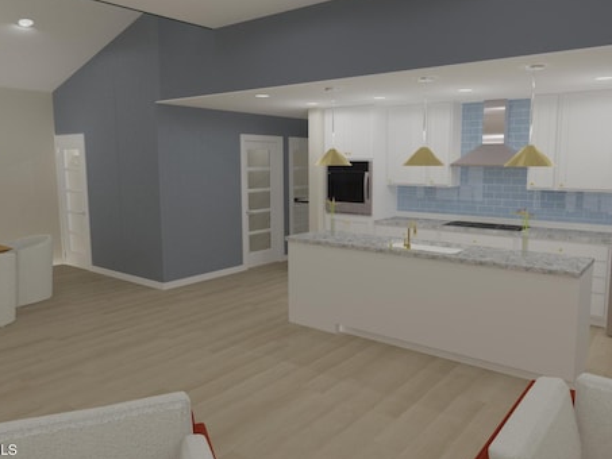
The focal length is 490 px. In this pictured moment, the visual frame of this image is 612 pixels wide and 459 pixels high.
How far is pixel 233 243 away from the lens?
25.0ft

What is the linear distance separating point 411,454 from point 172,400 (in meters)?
1.58

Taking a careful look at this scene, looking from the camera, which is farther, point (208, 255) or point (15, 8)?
point (208, 255)

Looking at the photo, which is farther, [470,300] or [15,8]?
[15,8]

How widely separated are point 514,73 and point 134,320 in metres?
4.60

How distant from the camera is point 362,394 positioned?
11.9 ft

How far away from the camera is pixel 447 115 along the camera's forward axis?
19.8ft

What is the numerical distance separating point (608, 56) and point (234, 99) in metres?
4.07

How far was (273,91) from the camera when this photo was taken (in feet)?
17.3

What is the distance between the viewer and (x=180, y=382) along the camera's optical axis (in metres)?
3.94

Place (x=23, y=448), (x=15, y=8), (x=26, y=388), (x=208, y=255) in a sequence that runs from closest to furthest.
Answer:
(x=23, y=448) < (x=26, y=388) < (x=15, y=8) < (x=208, y=255)

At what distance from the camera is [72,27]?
6.27m

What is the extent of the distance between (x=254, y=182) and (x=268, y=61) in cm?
314

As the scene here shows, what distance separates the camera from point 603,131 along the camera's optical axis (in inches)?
195

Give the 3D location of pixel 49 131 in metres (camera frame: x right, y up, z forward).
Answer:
(-4.11, 1.58, 8.02)

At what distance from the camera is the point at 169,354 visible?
4.52 meters

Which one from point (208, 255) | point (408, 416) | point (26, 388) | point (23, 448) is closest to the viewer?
point (23, 448)

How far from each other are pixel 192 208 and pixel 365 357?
3677 mm

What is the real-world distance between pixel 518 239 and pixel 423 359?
6.57ft

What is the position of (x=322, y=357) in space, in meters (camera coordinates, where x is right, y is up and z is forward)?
(0.15, -1.13, 4.35)

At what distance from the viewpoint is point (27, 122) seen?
25.4ft

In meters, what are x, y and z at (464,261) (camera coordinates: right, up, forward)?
(1.31, -0.26, 3.95)

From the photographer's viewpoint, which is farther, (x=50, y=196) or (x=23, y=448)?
(x=50, y=196)
